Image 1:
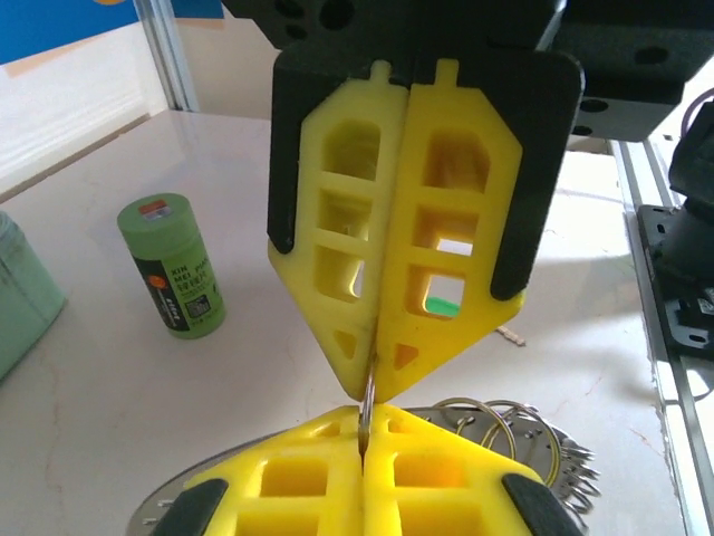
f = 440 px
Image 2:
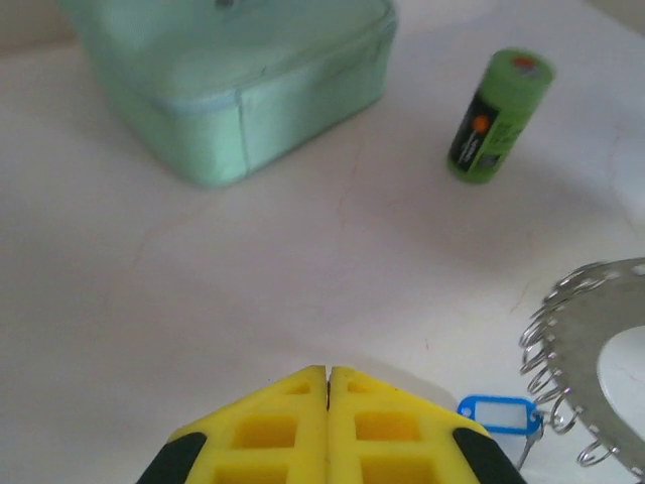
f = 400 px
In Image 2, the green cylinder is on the right.
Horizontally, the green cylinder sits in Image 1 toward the left.
